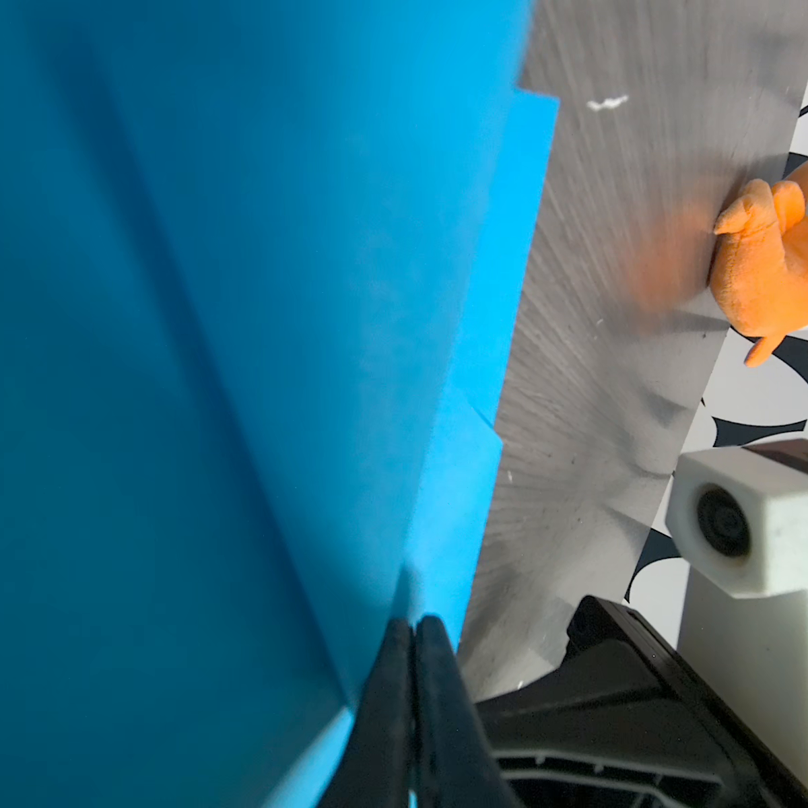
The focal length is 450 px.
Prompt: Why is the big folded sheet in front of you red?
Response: It isn't red; it's blue.

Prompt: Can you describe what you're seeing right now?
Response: My dark gripper is up against a large folded blue sheet on a shiny grey surface, with an orange plush toy and a white device off to the right.

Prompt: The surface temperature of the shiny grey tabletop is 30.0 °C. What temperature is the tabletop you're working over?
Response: The tabletop is at 30.0 °C.

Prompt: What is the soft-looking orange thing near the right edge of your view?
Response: A plush toy

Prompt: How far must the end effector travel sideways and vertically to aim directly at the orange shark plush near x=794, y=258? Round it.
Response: 26 centimeters to the right and 3 centimeters up

